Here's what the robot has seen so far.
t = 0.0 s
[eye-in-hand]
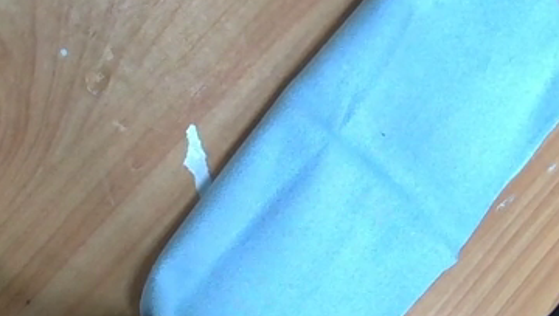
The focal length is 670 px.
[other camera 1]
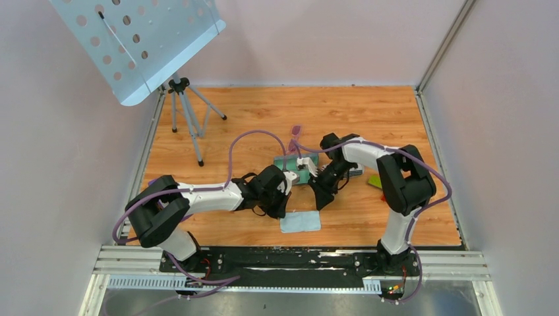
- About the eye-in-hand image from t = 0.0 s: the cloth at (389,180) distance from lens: 16.5 centimeters.
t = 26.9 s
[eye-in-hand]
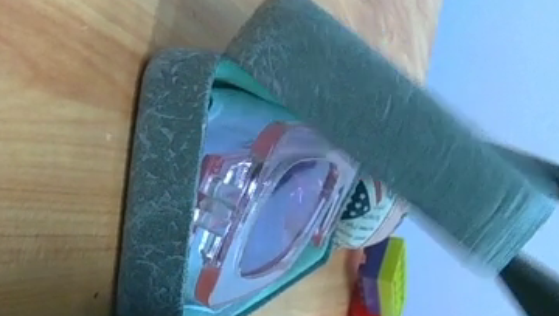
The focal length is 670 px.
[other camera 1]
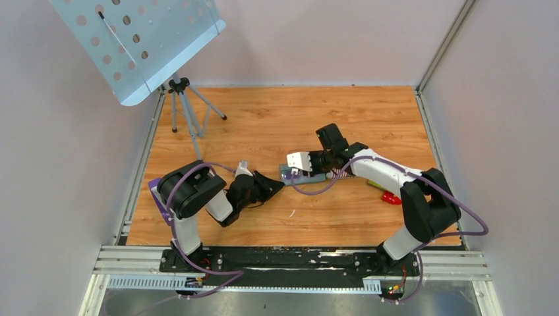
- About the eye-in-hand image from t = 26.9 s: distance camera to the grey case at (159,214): 14.0 centimeters.
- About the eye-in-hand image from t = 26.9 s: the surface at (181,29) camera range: 15.7 centimeters.
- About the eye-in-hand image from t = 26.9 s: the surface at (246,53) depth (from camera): 15.6 centimeters.
